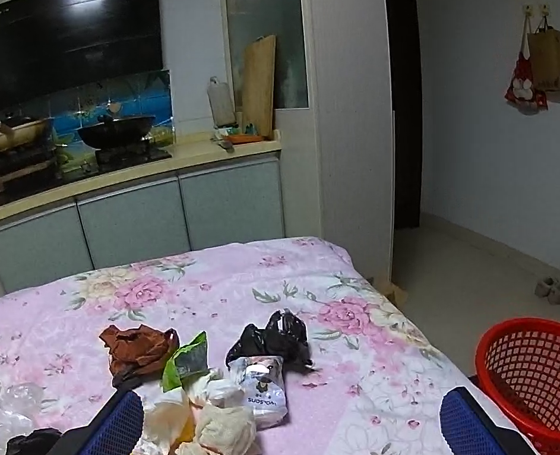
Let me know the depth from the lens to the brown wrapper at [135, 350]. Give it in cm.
From the viewpoint of this photo, the brown wrapper at [135, 350] is 31.8 centimetres away.
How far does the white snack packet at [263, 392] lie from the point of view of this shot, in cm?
Seen from the camera, the white snack packet at [263, 392] lies at a depth of 27.7 centimetres.
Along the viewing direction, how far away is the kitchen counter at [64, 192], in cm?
The estimated depth of the kitchen counter at [64, 192] from the camera is 106.4 centimetres.
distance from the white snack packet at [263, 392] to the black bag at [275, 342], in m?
The vector from the white snack packet at [263, 392] to the black bag at [275, 342] has a length of 0.054 metres.
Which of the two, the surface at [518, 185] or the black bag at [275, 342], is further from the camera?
For the surface at [518, 185] versus the black bag at [275, 342], the deeper object is the surface at [518, 185].
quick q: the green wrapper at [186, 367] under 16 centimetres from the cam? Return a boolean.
false
